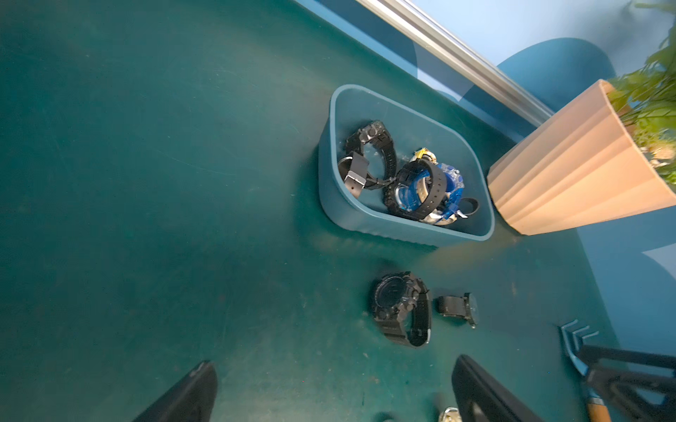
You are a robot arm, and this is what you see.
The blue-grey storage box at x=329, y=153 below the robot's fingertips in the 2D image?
no
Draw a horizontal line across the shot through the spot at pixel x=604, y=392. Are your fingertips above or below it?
above
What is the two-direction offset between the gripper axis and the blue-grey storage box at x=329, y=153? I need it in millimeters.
left 5, up 39
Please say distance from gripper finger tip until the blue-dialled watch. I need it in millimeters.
252
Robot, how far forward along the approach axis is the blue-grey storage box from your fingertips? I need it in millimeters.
170
